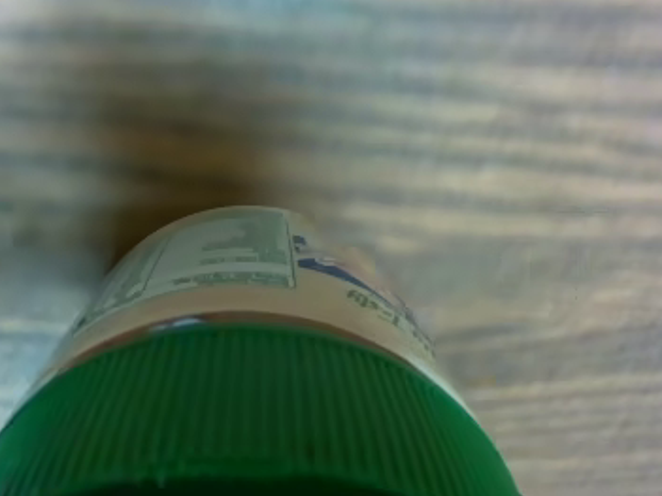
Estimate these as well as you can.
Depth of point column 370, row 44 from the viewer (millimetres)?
123 millimetres
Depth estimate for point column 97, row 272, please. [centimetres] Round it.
12 centimetres
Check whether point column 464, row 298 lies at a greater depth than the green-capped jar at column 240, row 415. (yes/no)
Yes
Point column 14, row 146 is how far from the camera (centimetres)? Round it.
11 centimetres
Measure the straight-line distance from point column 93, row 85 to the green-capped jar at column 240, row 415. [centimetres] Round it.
9 centimetres
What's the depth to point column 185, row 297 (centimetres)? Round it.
7 centimetres
